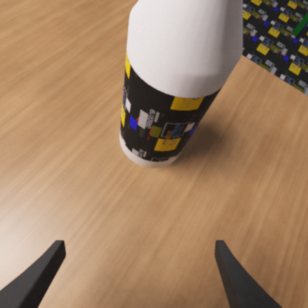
depth of the bottle at (174,72)

~11.3 centimeters.

For the log: distance between the spot at pixel (113,13) and the bottle at (174,72)?

~25.1 centimeters.

What's the camera's distance to the spot at pixel (176,96)?

~12.7 centimeters.

How far does the camera sit from the spot at pixel (166,203)?

~20.8 centimeters.

ok so the spot at pixel (113,13) and the spot at pixel (240,43), which one is further away from the camera in this shot

The spot at pixel (113,13).

Say the depth of the spot at pixel (22,38).

~26.2 centimeters.

